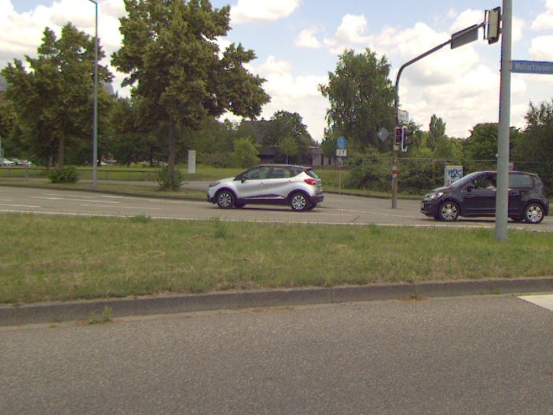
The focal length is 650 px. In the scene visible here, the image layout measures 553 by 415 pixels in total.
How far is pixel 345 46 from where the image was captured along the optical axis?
5909 centimetres

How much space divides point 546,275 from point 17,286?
5.81 meters

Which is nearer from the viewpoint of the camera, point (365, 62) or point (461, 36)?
point (461, 36)

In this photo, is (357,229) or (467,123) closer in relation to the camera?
(357,229)

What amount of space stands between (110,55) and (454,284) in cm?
2886

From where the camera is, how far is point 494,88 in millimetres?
10466

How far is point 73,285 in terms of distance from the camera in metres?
6.11

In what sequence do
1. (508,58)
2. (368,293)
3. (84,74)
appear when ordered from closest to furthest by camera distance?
(368,293) → (508,58) → (84,74)

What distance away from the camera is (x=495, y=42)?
10339mm

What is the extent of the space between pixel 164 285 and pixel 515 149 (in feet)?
94.8

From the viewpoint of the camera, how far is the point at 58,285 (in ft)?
20.0

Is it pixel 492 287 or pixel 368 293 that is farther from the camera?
pixel 492 287

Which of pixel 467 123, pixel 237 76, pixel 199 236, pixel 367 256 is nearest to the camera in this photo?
pixel 367 256

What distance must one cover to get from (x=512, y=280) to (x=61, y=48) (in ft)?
115

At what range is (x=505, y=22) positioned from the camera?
10.4 meters

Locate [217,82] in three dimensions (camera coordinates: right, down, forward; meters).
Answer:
(-2.85, -5.91, 32.04)

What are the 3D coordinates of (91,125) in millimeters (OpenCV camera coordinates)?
(-9827, -4205, 35317)

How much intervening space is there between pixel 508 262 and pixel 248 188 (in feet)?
50.3

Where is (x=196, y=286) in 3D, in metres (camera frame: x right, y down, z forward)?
(-0.76, 0.72, 6.40)

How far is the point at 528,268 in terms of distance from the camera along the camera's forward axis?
25.4 feet

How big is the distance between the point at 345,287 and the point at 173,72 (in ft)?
79.7

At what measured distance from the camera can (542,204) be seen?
18.2 meters

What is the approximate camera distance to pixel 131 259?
24.5 ft
